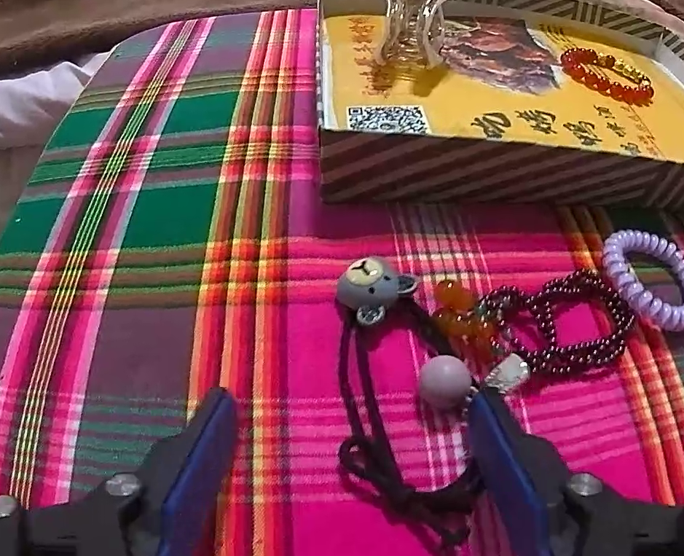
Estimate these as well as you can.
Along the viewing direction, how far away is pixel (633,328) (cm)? 14.2 centimeters.
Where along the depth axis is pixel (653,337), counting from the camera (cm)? 14.0 centimeters.
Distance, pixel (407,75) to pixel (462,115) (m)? 0.047 meters.
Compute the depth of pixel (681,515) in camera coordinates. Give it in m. 0.061 meters.
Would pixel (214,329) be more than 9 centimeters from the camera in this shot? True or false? True.
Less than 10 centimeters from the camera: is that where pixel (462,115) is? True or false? False.
